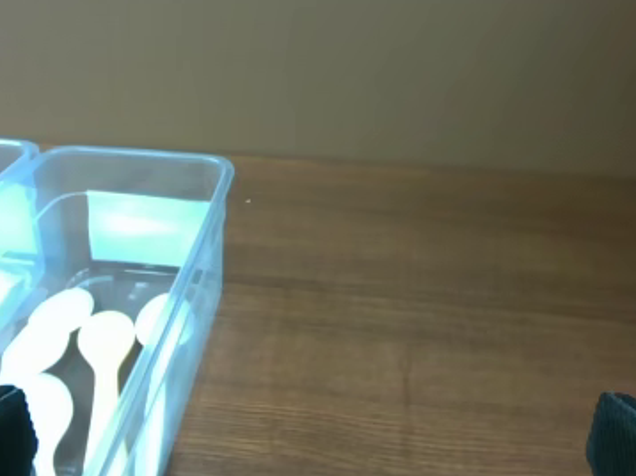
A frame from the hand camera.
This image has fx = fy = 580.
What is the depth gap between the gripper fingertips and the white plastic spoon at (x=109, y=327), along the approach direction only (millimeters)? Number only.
229
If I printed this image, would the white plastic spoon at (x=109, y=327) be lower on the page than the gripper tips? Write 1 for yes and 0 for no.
0
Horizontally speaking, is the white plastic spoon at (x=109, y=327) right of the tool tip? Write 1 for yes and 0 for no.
0
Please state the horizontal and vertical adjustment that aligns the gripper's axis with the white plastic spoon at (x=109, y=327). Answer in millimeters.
left: 130 / down: 151
